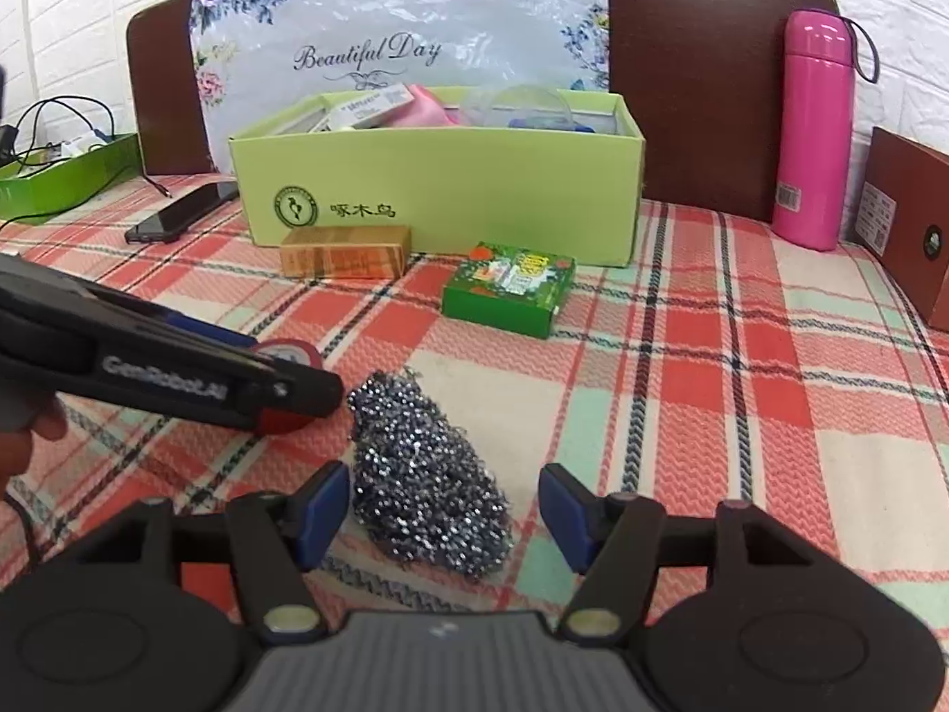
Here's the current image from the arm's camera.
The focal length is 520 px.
With respect to the brown box at (311, 252), does the pink flask appear down or up in the frame? -> up
Reply with right or left: which side of the brown box at (311, 252) is the pink flask on in the image? -> right
Does the green packet come in wider than 0.03 m? Return a boolean. -> True
On the screen, to get to the green packet, which vertical direction does the pink flask need to take? -> down
Going by the image alone, is the green packet on the right or the left of the brown box at (311, 252)? -> right
